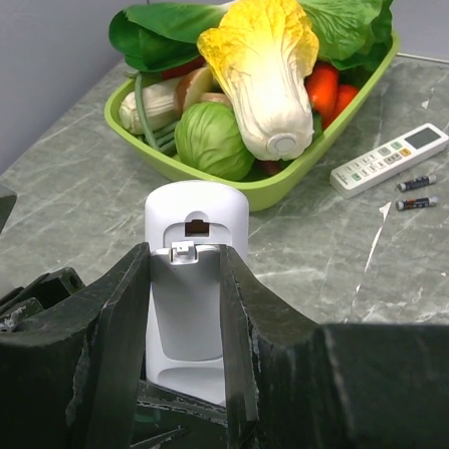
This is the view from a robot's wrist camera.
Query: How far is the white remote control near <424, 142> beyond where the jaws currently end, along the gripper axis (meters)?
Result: 0.281 m.
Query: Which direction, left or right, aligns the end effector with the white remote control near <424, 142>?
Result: Right.
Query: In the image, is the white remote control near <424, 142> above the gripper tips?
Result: Yes.
